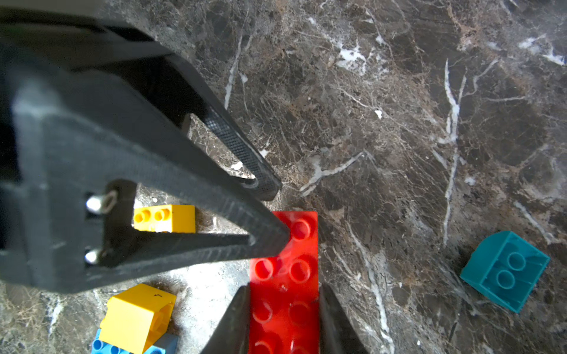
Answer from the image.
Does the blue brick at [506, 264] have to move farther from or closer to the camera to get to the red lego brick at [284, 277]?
Closer.
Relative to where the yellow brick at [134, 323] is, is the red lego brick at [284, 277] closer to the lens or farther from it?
Closer.
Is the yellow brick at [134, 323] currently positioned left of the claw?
Yes.
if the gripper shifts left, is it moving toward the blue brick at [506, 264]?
No.
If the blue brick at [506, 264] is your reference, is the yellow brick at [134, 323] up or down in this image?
Down.
